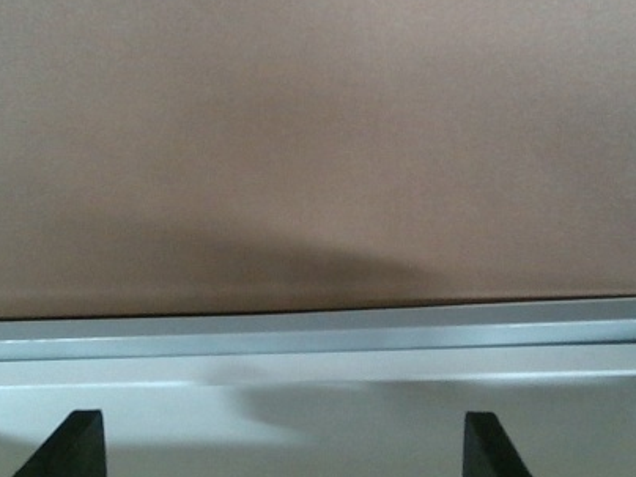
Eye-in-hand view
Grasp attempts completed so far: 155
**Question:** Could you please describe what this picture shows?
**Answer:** It is a close-up of a plain brown surface meeting a silvery strip and a pale, smooth surface, with two dark gripper tips at the bottom edge.

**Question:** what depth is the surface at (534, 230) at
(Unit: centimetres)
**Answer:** 17.8

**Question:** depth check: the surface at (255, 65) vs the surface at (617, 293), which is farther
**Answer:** surface at (617, 293)

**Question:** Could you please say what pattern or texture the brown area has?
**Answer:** Plain, with a slightly grainy look

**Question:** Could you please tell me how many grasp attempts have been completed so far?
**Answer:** So far, 155 grasp attempts have been completed.

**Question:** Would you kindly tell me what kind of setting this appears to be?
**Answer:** It is a very close view of flat surfaces, so the wider setting can't be seen.

